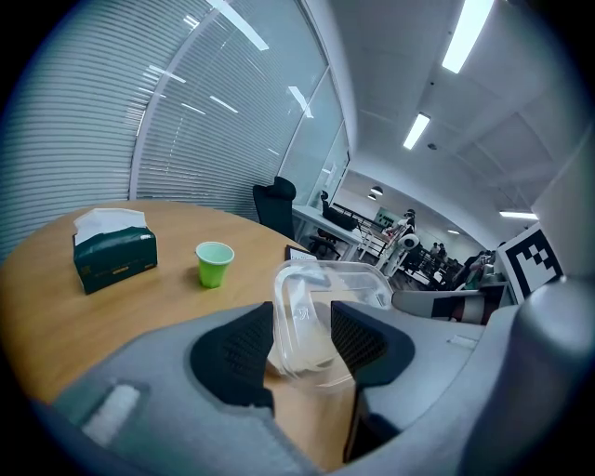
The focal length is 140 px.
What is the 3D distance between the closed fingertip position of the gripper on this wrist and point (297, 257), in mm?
417

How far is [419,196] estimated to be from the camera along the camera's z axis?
316.7 cm

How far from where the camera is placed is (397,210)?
3.904m

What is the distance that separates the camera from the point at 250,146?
2.858 ft

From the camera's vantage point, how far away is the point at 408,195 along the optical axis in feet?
10.832

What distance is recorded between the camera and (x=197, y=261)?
0.300 m

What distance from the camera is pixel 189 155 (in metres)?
0.563

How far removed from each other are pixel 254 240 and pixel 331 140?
2238 mm

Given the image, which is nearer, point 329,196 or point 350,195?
point 329,196

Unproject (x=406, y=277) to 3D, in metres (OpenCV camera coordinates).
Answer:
(3.225, 1.271, 3.506)

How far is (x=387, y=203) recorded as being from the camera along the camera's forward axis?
13.109 ft

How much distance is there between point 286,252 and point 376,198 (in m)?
4.563

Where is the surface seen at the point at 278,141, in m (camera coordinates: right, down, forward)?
(-0.174, -0.806, 1.077)

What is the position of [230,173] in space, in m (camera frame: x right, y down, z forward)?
(-0.461, -0.416, 0.849)

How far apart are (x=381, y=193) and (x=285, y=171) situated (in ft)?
12.403

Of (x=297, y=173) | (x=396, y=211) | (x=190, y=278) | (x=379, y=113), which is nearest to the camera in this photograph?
(x=190, y=278)

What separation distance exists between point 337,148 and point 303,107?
1.512 meters

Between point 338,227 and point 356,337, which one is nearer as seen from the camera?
point 356,337

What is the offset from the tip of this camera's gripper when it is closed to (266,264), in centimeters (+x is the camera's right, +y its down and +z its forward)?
(-10.7, 3.7, 31.1)

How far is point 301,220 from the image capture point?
2.495 meters

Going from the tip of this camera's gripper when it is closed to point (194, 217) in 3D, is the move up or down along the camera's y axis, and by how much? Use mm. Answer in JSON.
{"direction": "up", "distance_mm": 126}

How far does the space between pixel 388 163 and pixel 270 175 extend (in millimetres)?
3752

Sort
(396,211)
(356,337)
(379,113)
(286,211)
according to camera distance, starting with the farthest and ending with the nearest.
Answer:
(396,211) > (379,113) > (286,211) > (356,337)

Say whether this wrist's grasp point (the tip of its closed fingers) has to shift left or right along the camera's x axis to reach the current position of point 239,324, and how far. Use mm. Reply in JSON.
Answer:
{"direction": "left", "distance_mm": 39}

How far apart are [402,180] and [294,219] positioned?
11.077 feet

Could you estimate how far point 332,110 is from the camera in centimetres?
150.7

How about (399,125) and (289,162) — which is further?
(399,125)
